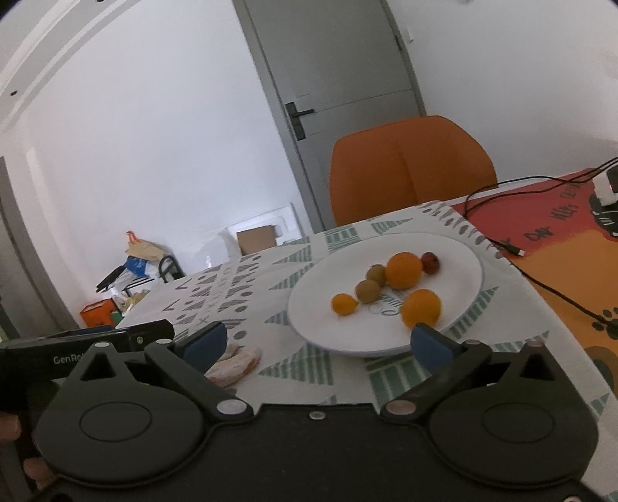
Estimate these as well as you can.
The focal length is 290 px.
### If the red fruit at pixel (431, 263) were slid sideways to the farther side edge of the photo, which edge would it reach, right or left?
left

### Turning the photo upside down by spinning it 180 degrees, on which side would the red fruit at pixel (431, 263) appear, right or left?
left

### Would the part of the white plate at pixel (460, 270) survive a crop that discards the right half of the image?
no

